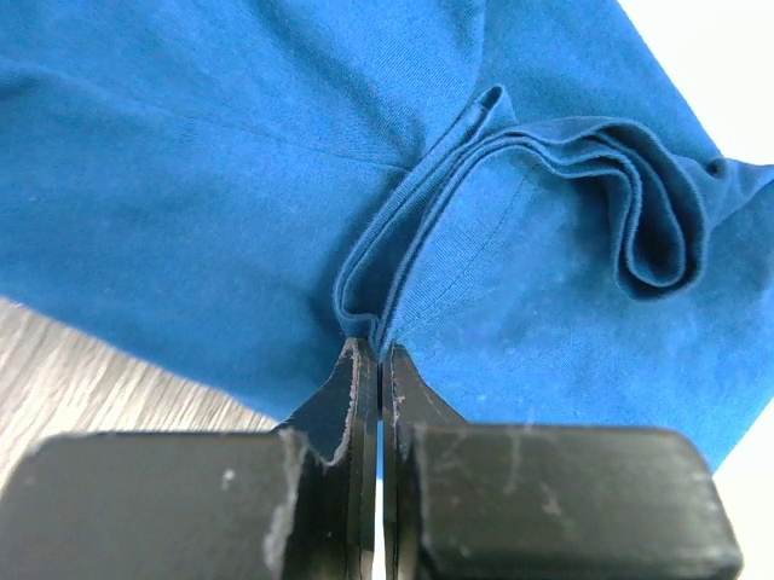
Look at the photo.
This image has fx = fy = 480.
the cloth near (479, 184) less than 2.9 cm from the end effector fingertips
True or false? false
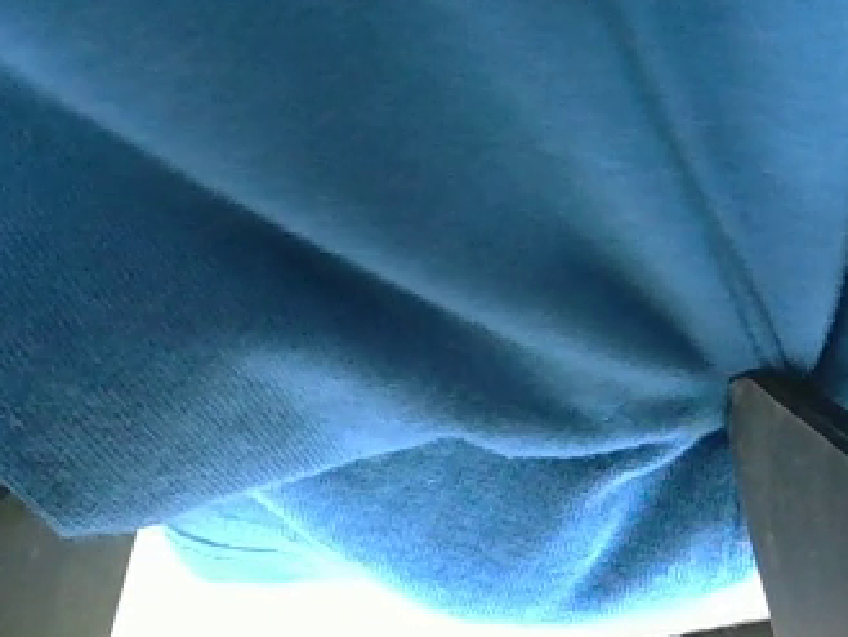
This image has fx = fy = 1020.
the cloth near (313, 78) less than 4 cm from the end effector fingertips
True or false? false
